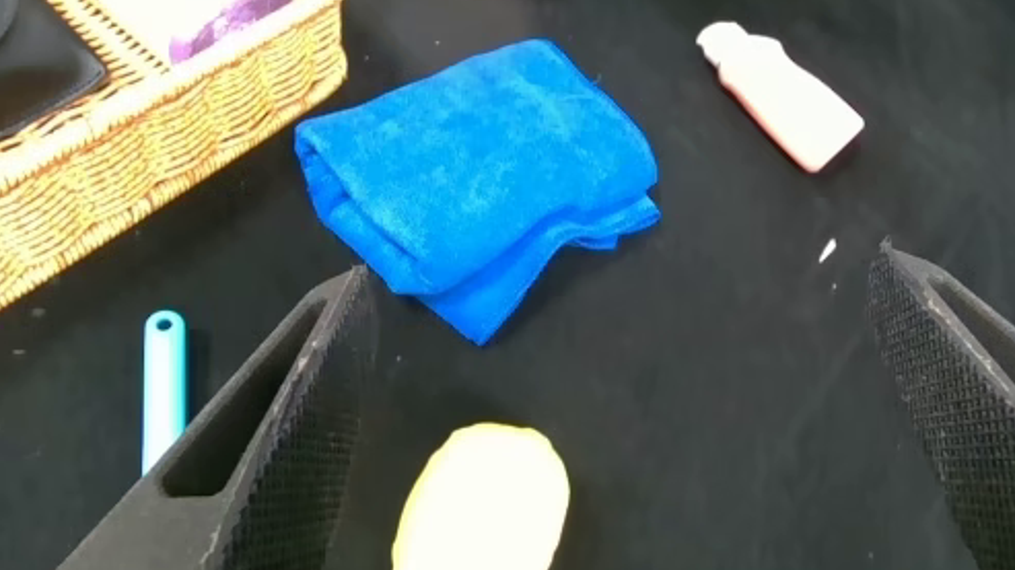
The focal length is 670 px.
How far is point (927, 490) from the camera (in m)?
0.346
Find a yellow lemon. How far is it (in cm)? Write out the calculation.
Position in the image: (478, 527)
Endpoints: (404, 509), (557, 551)
Apparent span = √((557 − 404)² + (551 − 509)²) = 159 px
Actual span ≈ 5.9 cm
Distance from the camera = focal length × actual span / apparent span = 670 × 5.9 / 159 = 24.9 cm
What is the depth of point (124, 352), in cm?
27.3
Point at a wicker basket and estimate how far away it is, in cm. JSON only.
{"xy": [128, 120], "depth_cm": 25.8}
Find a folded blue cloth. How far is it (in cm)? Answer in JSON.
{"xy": [478, 177], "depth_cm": 30.7}
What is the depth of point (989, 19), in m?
0.556
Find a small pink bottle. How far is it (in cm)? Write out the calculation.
Position in the image: (781, 93)
Endpoints: (713, 25), (839, 152)
Apparent span = √((839 − 713)² + (152 − 25)²) = 179 px
Actual span ≈ 11.5 cm
Distance from the camera = focal length × actual span / apparent span = 670 × 11.5 / 179 = 43.0 cm
